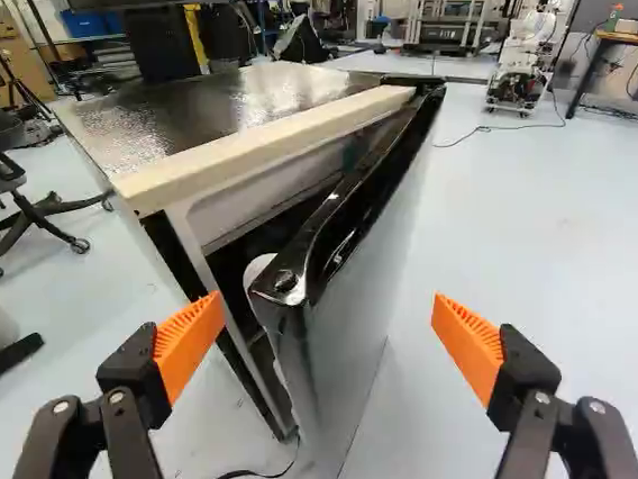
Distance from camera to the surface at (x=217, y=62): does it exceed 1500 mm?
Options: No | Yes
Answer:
Yes
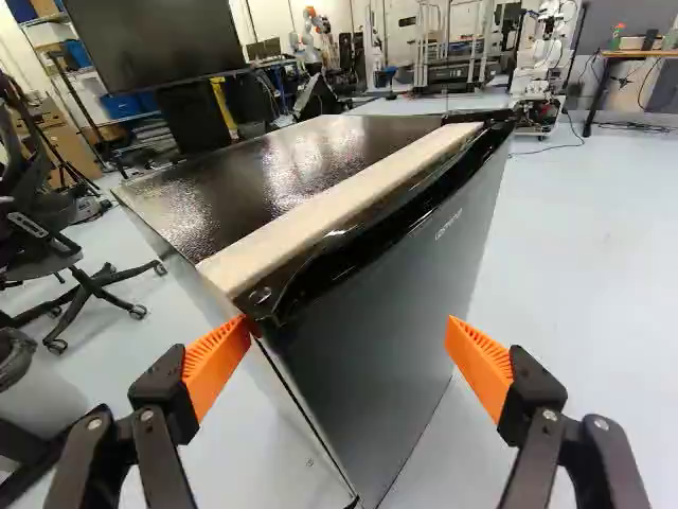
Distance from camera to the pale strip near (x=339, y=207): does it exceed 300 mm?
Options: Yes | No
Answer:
No
